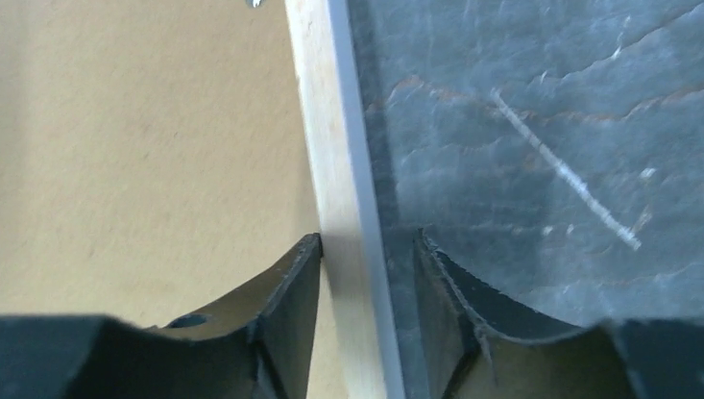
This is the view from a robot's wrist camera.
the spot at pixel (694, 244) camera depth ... 12.3 cm
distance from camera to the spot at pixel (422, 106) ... 14.8 cm
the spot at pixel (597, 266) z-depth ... 13.3 cm
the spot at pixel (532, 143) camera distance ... 13.7 cm
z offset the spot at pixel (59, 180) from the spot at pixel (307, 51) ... 5.2 cm
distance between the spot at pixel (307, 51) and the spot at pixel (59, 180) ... 14.1 cm
